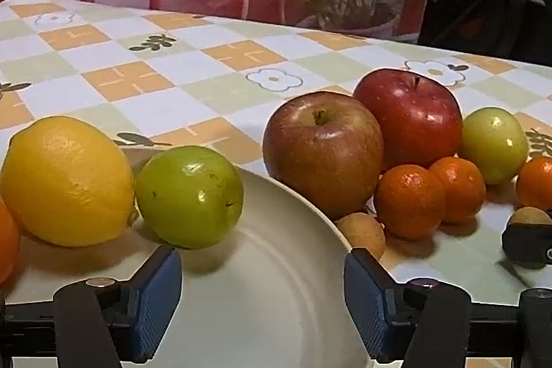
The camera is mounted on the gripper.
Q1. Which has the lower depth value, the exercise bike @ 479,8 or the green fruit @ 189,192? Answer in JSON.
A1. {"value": "green fruit"}

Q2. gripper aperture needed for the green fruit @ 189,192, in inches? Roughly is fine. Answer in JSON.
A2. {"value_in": 2}

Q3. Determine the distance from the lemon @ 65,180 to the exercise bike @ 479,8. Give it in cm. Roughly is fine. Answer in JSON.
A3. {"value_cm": 145}

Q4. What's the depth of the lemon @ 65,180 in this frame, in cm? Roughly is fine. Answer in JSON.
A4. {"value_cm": 22}

